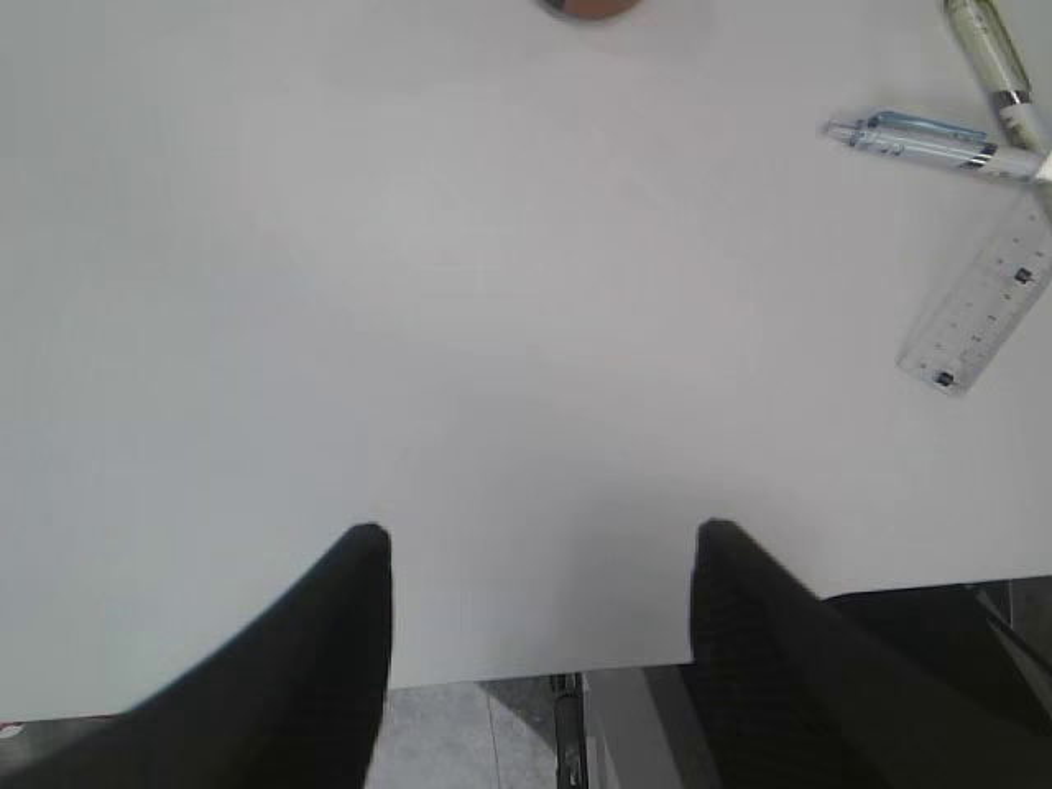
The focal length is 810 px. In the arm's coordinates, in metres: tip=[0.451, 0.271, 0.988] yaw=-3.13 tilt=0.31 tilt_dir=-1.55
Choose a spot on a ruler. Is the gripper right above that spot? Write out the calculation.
Ruler: at (1006, 280)
Where the gripper would land: (536, 411)
Offset right in the image ≈ 0.192 m
Offset up in the image ≈ 0.058 m
Image right, in the arm's axes = (cos(yaw), sin(yaw)) = (cos(-3.13), sin(-3.13)) = (-1.000, -0.012)
Image up, in the arm's axes = (-sin(yaw), cos(yaw)) = (0.012, -1.000)
Move = offset right × image right + offset up × image up = 0.192 × (-1.000, -0.012) + 0.058 × (0.012, -1.000) = (-0.191, -0.060) m
New position = tip + move = (0.451, 0.271) + (-0.191, -0.060) = (0.260, 0.211) m
Distance to move = √((-0.191)² + (-0.060)²) = 0.200 m
Lined up (within 0.02 m)? 0.200 ≥ 0.02, so no
